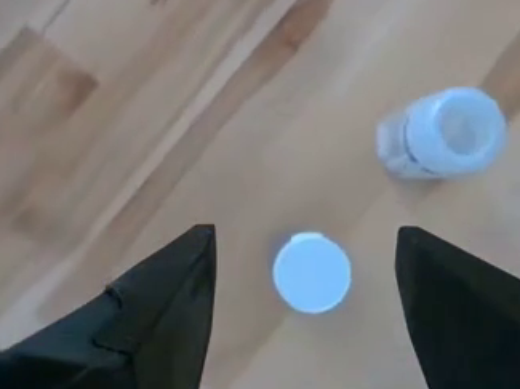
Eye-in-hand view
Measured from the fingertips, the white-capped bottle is 7.9 centimeters away.
